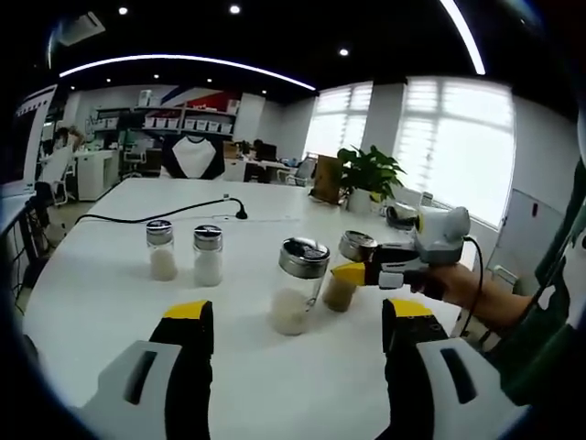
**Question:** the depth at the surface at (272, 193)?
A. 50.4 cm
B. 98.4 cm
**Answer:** B.

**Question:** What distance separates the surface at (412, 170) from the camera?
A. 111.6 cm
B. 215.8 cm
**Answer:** B.

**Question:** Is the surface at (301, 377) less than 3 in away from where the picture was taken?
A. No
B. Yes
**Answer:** A.

